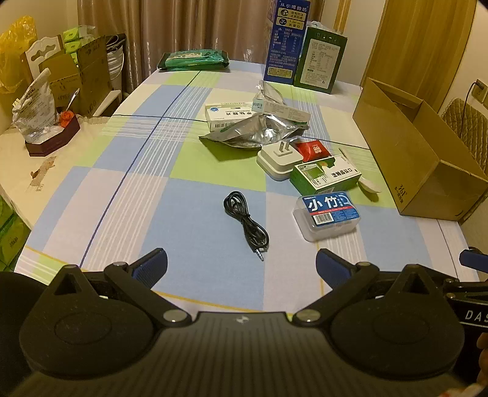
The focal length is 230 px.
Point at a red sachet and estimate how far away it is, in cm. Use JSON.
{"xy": [312, 151], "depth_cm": 39.3}
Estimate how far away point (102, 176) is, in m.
0.31
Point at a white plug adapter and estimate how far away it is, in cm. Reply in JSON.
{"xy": [278, 157], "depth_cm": 34.8}
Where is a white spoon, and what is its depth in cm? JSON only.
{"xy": [370, 186], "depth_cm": 34.5}
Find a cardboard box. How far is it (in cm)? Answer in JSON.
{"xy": [432, 175], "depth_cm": 25.8}
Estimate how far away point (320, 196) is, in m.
0.29
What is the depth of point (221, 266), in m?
0.25
